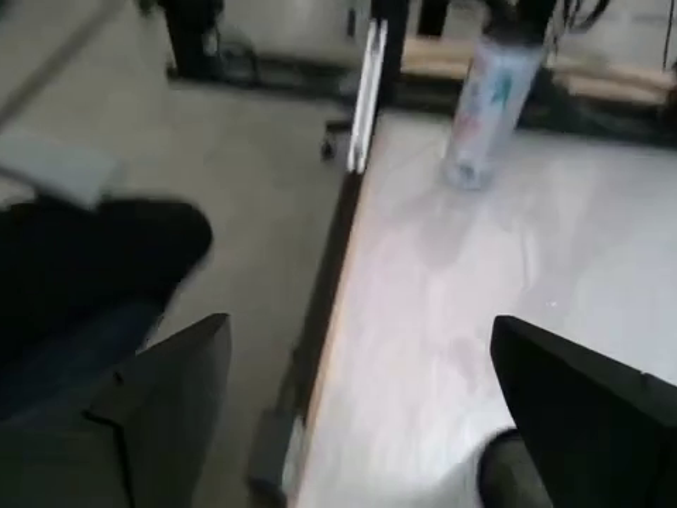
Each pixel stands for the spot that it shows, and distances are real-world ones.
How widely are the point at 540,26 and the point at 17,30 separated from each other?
243.9 centimetres

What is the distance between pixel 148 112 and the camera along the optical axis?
1.642 meters

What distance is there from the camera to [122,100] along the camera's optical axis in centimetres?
168.5

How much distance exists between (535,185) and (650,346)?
190 mm

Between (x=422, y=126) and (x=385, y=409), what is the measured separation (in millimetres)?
339

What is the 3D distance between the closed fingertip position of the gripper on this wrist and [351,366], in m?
0.281

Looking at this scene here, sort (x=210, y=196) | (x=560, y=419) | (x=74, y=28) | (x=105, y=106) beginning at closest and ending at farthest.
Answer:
(x=560, y=419) → (x=210, y=196) → (x=105, y=106) → (x=74, y=28)

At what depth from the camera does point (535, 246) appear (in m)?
0.446

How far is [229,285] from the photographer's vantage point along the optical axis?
3.859 feet

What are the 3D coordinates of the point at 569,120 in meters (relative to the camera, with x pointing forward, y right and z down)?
(0.537, 0.267, -0.154)

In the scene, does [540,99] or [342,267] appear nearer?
[342,267]

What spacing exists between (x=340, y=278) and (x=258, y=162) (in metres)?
1.125

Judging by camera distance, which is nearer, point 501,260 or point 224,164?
point 501,260

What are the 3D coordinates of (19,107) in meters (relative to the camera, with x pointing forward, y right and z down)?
(1.656, -1.204, -0.549)

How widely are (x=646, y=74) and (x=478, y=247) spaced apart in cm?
34.4

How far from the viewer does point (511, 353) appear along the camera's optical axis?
3.88 inches

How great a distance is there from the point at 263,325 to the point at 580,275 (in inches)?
31.69

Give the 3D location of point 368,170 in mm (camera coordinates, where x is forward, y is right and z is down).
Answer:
(502, 32, -92)

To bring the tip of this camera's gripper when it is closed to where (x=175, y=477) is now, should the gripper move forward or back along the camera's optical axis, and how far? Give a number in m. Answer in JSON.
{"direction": "back", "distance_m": 0.034}

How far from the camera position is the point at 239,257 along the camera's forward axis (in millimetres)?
1237

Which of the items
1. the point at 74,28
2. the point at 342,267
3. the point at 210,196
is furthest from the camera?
the point at 74,28

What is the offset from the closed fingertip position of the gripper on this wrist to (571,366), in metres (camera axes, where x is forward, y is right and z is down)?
(-0.030, 0.034, 0.000)

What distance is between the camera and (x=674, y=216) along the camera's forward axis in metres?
0.472

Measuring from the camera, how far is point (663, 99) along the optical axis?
0.553m

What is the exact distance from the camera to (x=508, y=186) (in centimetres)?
49.0

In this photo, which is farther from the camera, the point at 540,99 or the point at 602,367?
the point at 540,99

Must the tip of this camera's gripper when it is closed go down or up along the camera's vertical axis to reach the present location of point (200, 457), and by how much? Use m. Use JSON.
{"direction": "down", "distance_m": 0.020}
